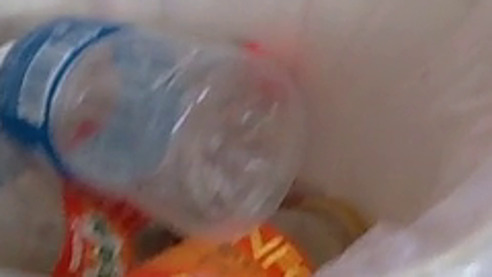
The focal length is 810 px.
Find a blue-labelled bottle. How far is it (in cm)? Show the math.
Position in the image: (146, 122)
Edges: (125, 199), (162, 33)
Span in the image = √((162 - 125)² + (199 - 33)²) = 170 px
Real span ≈ 6.2 cm
Distance from the camera = focal length × real span / span in the image = 810 × 6.2 / 170 = 29.5 cm
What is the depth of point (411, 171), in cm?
31.5
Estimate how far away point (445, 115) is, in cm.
29.5
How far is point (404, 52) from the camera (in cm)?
32.5
